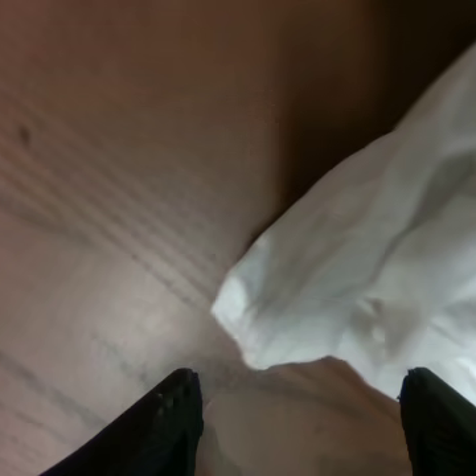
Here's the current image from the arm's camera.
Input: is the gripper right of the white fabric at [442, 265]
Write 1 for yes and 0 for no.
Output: 0
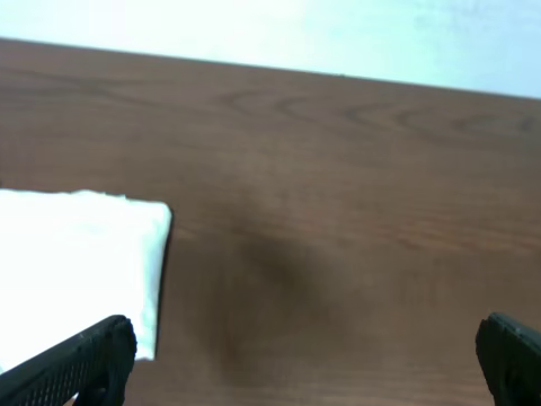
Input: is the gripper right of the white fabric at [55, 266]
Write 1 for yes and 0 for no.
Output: 1
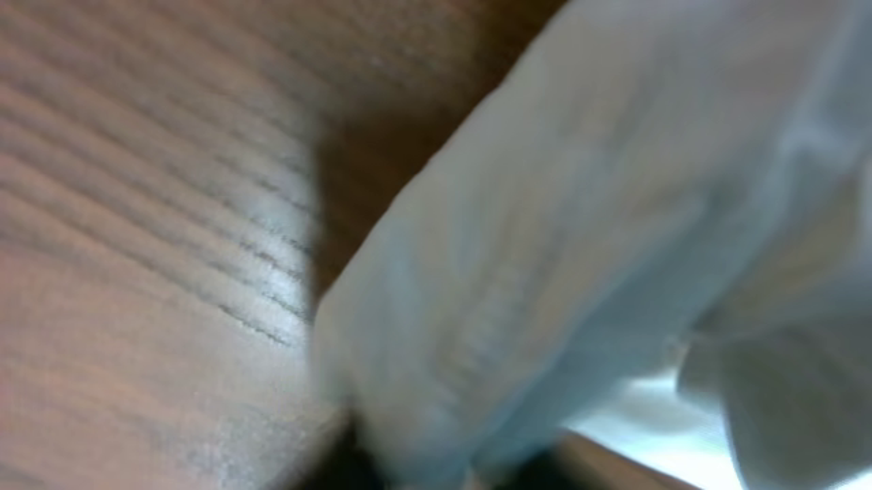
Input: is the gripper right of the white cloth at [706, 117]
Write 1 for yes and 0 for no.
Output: 0
